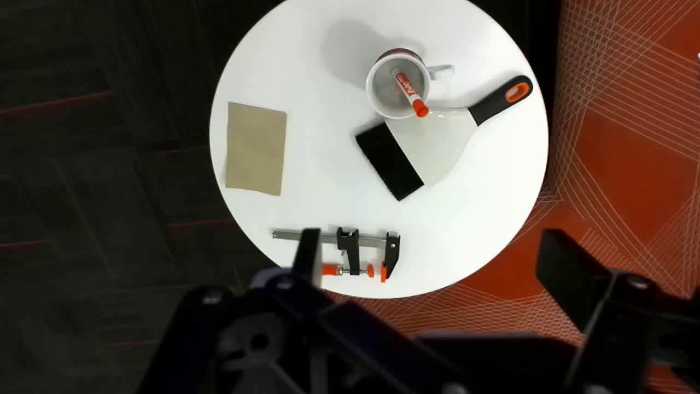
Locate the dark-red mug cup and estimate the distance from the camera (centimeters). (385, 98), 65.9 centimeters
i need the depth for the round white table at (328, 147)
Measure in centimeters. 71.8
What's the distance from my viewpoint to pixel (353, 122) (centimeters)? 69.5
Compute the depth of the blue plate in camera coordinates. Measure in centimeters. No blue plate in this image
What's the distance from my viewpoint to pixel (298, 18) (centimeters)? 62.8
